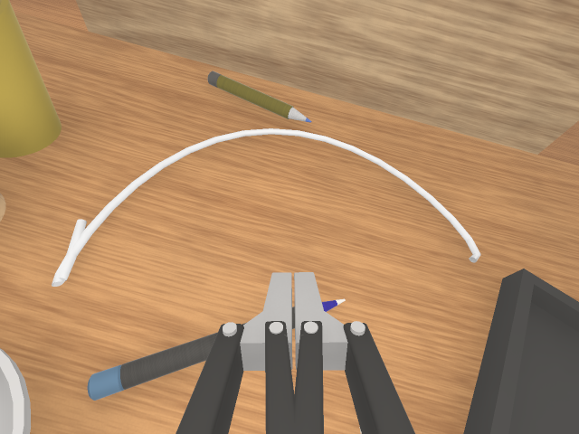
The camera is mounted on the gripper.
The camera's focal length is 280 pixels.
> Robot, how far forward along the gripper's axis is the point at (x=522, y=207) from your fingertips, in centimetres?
11.5 centimetres ahead.
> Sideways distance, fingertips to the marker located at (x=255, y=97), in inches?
Should be 1.3 inches left.
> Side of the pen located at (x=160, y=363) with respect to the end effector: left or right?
Confirmed: left.
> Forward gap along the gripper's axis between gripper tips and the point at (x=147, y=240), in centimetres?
About 4.5 centimetres, forward only.
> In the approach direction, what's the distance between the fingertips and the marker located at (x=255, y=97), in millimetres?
Approximately 166 millimetres.
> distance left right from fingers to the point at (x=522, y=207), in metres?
Roughly 0.192 metres right for the point at (x=522, y=207).
